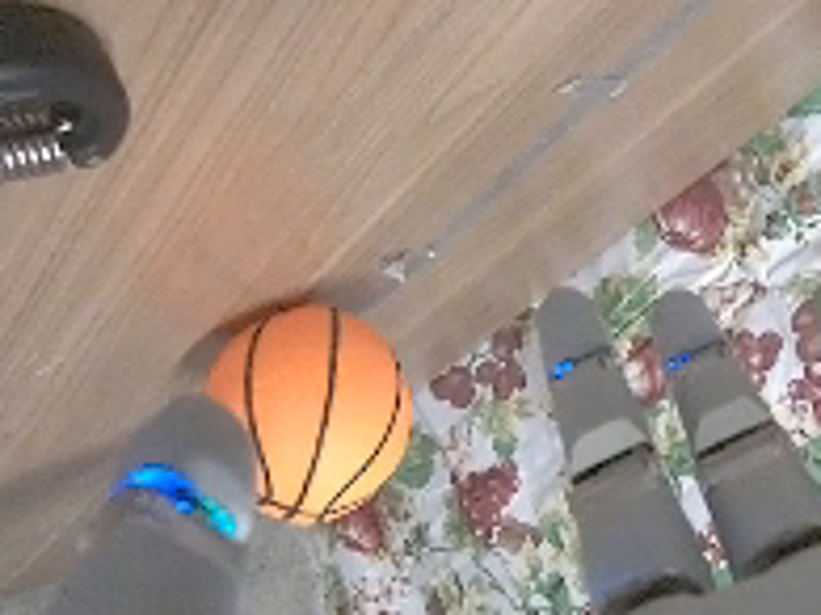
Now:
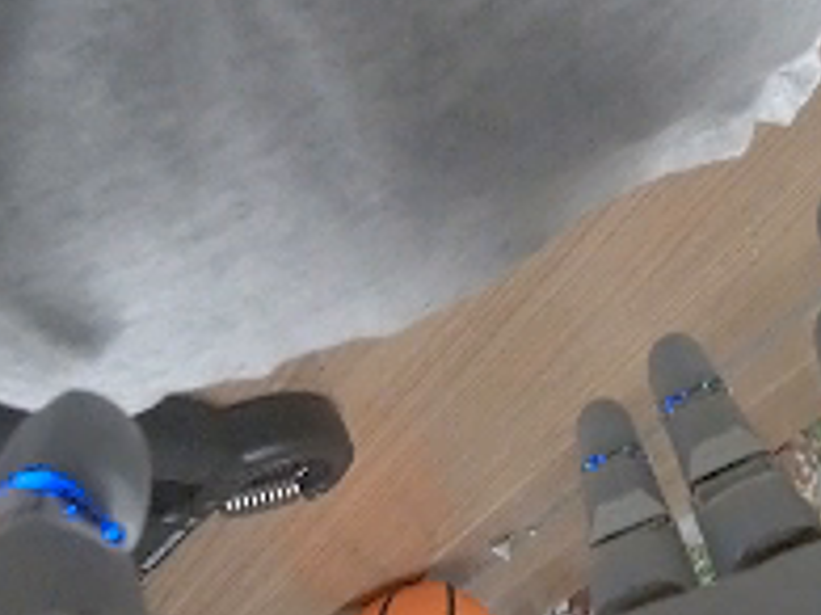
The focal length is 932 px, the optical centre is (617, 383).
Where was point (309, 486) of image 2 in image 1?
[75, 147]
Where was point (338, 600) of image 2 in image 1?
[202, 323]
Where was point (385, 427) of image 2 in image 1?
[187, 79]
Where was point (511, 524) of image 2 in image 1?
[403, 239]
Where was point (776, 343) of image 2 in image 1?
[704, 21]
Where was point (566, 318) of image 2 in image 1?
out of view
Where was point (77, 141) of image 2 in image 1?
out of view
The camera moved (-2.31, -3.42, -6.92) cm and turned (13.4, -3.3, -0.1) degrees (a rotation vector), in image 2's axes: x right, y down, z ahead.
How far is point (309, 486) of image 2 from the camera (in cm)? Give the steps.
In image 1: (75, 147)
Lens distortion: small, but non-square pixels can throw off triangulation
Depth by eye: about 35.3 cm
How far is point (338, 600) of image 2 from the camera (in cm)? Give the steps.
In image 1: (202, 323)
Lens distortion: small, but non-square pixels can throw off triangulation
Depth by eye: about 56.8 cm
